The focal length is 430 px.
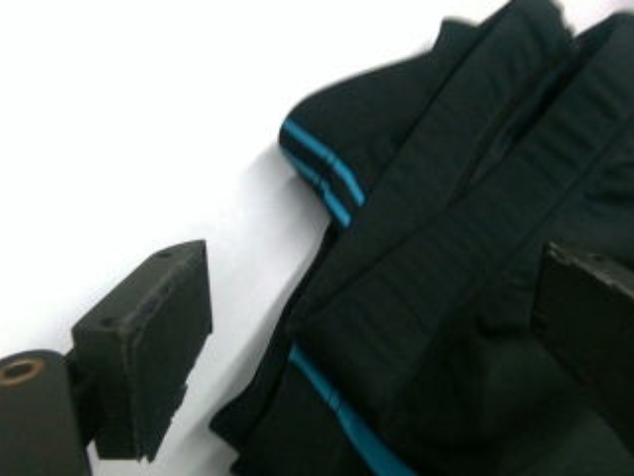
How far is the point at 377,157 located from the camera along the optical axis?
5.44 inches

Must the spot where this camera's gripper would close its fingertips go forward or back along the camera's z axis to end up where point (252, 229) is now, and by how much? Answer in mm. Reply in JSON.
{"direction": "forward", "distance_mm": 39}

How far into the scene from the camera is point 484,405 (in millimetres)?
105

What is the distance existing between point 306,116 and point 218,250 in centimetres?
5.4

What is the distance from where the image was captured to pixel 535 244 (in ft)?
0.439

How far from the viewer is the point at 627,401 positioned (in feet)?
0.226

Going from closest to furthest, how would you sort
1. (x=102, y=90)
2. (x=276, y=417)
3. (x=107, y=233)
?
(x=276, y=417) < (x=107, y=233) < (x=102, y=90)

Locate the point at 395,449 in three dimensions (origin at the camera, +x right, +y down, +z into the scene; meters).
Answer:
(0.018, 0.049, 0.099)

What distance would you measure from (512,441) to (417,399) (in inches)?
0.99

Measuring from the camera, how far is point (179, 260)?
3.50 inches

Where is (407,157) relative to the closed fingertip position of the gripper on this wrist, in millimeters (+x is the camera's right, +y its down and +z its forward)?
(15, -34, 26)

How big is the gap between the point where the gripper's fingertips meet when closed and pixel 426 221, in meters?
0.030

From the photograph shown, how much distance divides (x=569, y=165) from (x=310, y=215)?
93mm

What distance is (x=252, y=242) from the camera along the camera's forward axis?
14.9cm

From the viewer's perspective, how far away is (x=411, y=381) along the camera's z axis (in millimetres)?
105

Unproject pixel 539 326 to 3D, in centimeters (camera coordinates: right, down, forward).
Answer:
(5.0, 2.0, 9.4)

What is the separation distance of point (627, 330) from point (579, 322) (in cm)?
1.1

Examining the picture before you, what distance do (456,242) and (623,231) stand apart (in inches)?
2.47

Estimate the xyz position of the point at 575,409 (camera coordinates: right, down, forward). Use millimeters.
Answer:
(60, 40, 97)

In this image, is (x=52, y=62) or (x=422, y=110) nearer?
(x=422, y=110)

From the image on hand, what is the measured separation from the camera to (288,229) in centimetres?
15.3

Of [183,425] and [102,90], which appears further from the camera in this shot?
[102,90]

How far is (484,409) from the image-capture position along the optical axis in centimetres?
10.5

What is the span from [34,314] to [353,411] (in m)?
0.098

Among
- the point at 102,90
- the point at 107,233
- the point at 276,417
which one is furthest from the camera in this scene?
the point at 102,90

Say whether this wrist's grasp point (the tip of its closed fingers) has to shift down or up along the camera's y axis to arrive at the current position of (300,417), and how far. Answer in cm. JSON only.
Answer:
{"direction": "down", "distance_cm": 3.6}

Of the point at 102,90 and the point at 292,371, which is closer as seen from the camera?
the point at 292,371
